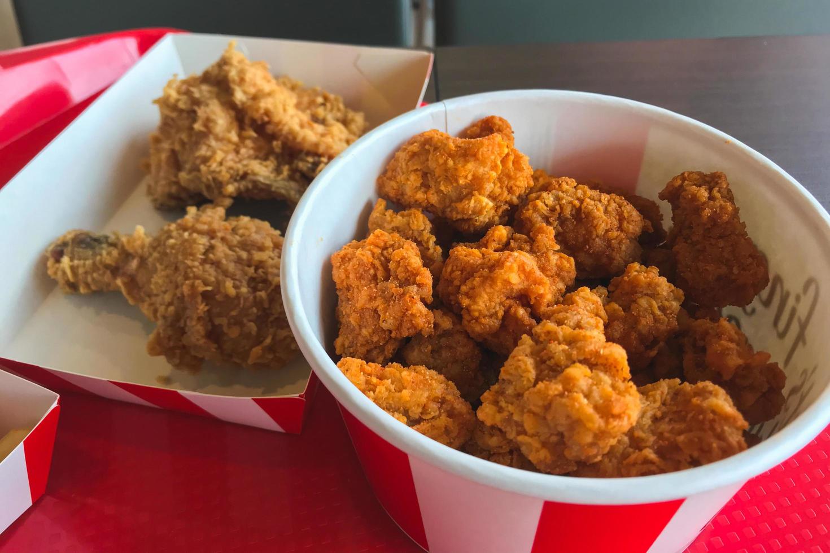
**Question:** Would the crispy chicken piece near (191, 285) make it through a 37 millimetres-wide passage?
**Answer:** No

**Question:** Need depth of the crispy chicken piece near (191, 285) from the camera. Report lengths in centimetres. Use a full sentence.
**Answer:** The distance from the camera to the crispy chicken piece near (191, 285) is 37.3 centimetres.

